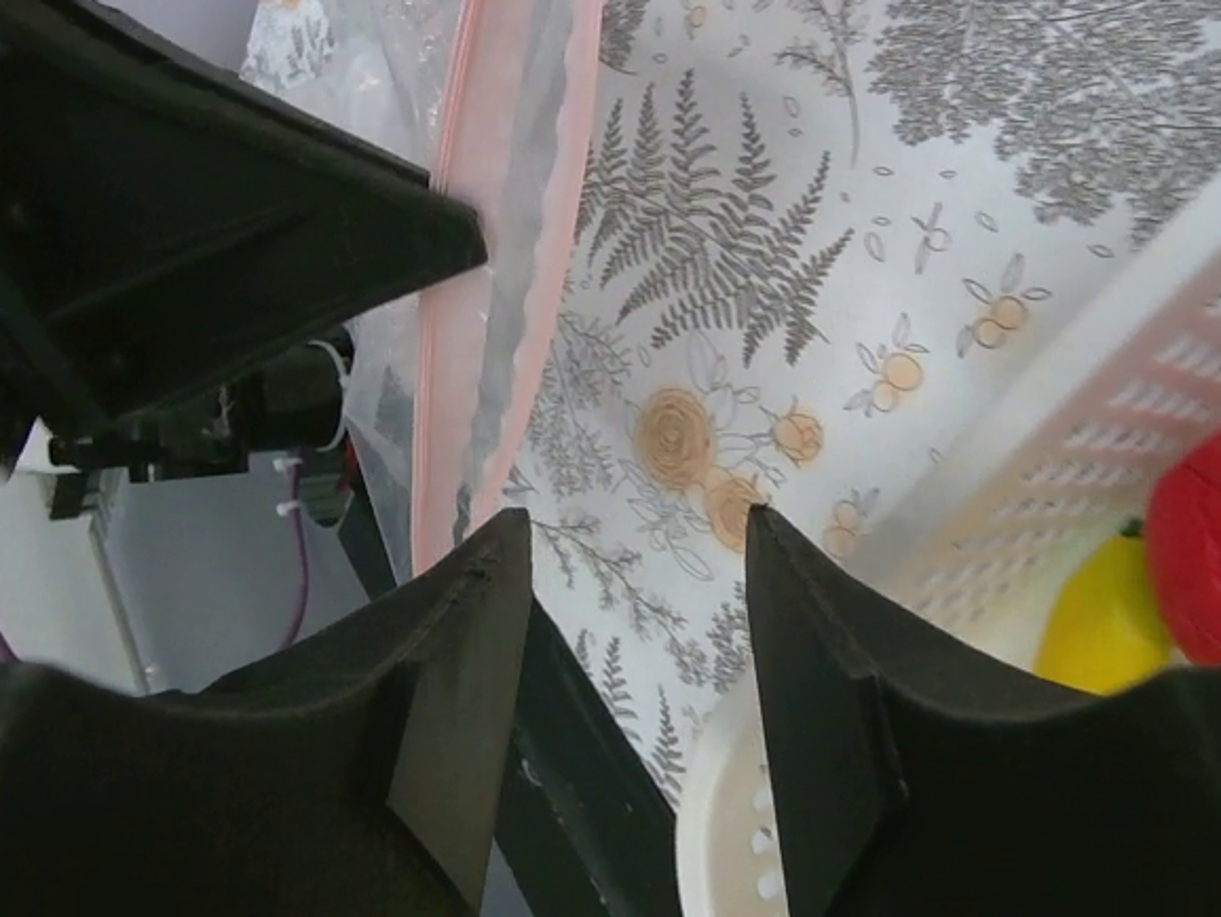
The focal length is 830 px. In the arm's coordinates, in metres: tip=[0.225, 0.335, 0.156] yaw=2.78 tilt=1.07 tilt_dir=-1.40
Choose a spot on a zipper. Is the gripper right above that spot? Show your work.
Zipper: at (457, 115)
Going straight down, the gripper lands at: (955, 479)
Error right in the picture ≈ -0.037 m
Error up in the picture ≈ 0.079 m
Picture right, in the arm's axes = (cos(yaw), sin(yaw)) = (cos(2.78), sin(2.78)) = (-0.935, 0.354)
Picture up, in the arm's axes = (-sin(yaw), cos(yaw)) = (-0.354, -0.935)
Move = error right × picture right + error up × picture up = -0.037 × (-0.935, 0.354) + 0.079 × (-0.354, -0.935) = (0.007, -0.087) m
Target = tip + move = (0.225, 0.335) + (0.007, -0.087) = (0.232, 0.248) m
Length of the move = √(0.007² + (-0.087)²) = 0.087 m
Lined up (within 0.02 m)? 0.087 ≥ 0.02, so no
